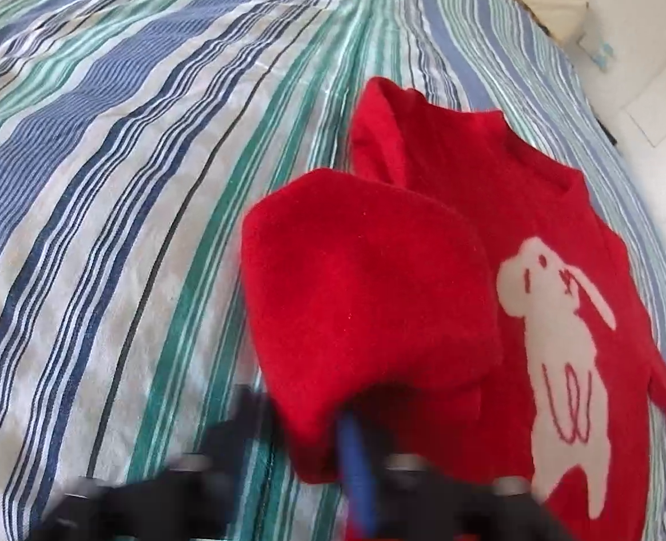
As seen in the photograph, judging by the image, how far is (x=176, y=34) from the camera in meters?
0.223

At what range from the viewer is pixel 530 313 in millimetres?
209

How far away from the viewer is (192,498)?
0.066 meters

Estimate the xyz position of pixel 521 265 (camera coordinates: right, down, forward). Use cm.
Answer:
(13.5, -0.6, 22.9)

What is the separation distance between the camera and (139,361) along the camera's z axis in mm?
109

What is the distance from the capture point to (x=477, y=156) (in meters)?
0.263

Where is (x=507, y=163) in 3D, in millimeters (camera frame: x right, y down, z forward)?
(158, -98, 283)

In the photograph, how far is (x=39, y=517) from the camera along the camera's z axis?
6.6cm

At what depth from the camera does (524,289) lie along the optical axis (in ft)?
0.714

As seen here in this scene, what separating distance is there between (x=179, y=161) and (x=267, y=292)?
0.291ft

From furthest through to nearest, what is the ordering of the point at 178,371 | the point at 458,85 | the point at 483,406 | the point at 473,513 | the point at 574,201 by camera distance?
the point at 458,85 → the point at 574,201 → the point at 483,406 → the point at 178,371 → the point at 473,513

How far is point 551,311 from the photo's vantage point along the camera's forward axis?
22.2 cm

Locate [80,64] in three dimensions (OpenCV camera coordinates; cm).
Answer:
(-17.3, -15.7, 17.5)

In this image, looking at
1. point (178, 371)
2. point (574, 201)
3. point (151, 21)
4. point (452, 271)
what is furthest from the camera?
point (574, 201)

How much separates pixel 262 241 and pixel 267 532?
107 mm

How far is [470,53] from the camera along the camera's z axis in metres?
0.590

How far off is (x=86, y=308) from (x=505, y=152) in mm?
331

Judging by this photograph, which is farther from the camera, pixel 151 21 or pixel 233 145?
pixel 151 21

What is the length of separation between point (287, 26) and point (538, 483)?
0.416 metres

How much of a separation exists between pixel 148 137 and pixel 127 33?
15.4 cm

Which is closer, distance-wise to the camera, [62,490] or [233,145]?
[62,490]

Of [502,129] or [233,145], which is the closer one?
[233,145]

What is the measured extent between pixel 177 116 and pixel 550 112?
0.745 meters
